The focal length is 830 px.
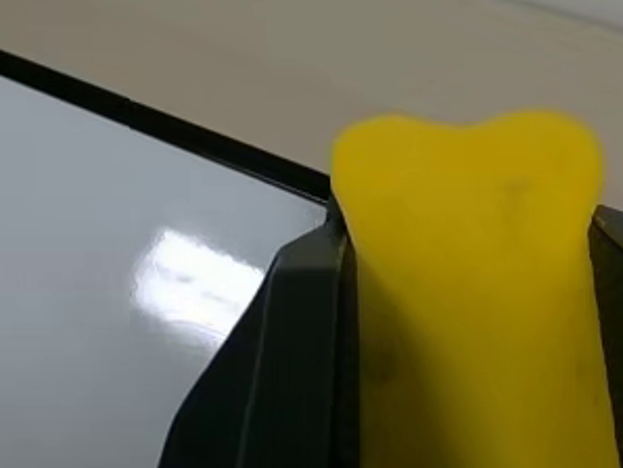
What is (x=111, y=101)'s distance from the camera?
13.4 centimetres

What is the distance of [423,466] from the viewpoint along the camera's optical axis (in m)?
0.087

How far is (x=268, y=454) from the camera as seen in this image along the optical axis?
0.211 feet

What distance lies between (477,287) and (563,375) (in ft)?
0.044

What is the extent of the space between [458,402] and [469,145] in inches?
1.24

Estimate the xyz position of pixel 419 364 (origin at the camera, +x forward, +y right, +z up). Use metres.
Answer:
(0.091, 0.012, -0.014)

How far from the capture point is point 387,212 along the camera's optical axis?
0.321 ft

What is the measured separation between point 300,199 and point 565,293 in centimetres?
4.7

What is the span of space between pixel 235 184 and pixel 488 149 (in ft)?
0.136

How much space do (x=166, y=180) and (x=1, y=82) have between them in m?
0.036

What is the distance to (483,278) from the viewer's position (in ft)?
0.306

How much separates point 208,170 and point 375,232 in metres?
0.038

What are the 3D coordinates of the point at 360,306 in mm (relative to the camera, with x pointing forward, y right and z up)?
(94, 6, -8)

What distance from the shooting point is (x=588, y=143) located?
0.327 ft

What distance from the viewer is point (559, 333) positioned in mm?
90

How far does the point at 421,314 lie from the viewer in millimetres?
93

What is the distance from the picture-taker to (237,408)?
0.069m

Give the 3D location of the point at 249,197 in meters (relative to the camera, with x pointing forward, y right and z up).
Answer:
(0.124, -0.009, 0.006)
